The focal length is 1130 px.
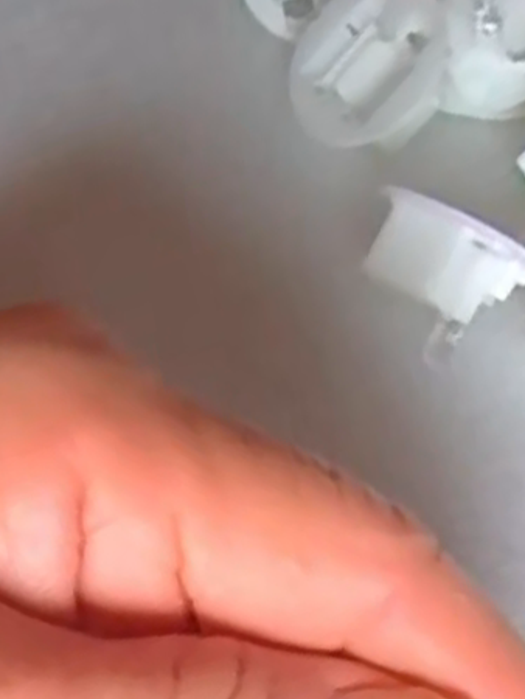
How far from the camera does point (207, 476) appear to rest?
0.112 metres

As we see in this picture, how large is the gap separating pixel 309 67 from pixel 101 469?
0.489 feet

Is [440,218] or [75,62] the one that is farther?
[75,62]

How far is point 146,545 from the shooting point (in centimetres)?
11.0

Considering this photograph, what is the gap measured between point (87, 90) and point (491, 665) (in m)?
0.168

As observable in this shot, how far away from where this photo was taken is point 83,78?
0.250 metres

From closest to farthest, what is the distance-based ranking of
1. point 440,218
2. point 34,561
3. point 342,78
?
point 34,561
point 440,218
point 342,78

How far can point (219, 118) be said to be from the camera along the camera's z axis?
24.2 cm

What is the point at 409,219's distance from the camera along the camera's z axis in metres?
0.199

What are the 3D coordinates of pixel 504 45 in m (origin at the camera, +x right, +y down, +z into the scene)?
(0.049, -0.060, 0.242)

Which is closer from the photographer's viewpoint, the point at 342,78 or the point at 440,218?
the point at 440,218

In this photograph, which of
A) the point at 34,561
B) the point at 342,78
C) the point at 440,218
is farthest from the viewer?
the point at 342,78

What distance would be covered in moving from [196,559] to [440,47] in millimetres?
142

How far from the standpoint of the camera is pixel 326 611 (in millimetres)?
115

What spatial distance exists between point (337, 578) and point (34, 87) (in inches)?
6.43

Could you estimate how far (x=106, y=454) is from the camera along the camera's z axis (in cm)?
10.9

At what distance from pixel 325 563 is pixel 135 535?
0.065ft

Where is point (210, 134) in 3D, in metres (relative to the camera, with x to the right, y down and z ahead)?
(-0.011, -0.043, 0.241)

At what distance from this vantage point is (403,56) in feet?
0.758

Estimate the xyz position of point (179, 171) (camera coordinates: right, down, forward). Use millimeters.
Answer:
(-17, -35, 235)

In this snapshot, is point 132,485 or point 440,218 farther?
point 440,218

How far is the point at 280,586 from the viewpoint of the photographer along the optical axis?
0.114m
